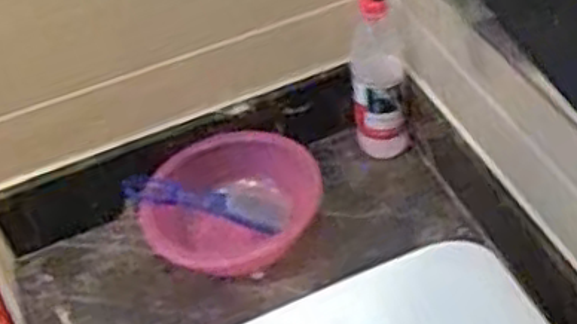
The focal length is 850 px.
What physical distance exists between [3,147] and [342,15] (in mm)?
409

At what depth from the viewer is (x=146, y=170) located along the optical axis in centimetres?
104.4

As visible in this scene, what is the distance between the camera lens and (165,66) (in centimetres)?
98.4

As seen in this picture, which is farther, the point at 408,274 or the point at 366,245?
the point at 366,245

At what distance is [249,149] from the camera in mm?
1033

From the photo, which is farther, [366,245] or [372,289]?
[366,245]

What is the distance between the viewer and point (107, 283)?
1008 mm

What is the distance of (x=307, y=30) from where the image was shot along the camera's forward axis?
100.4 centimetres

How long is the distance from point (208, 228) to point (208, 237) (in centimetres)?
1.1

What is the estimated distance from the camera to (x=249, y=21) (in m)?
0.985

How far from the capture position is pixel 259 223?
3.259 feet

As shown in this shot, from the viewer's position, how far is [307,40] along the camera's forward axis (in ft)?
3.318

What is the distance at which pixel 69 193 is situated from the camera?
3.397 feet

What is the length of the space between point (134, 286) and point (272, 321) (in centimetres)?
24.6

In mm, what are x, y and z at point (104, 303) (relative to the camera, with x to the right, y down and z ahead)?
(-200, 155, 990)

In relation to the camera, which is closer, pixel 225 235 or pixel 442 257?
pixel 442 257

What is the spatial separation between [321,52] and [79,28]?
0.916ft

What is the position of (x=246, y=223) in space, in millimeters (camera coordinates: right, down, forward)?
(-47, 69, 994)

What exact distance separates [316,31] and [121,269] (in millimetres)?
355

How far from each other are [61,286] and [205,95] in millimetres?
268

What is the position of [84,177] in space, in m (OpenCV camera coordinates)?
(-0.236, 0.016, 1.031)
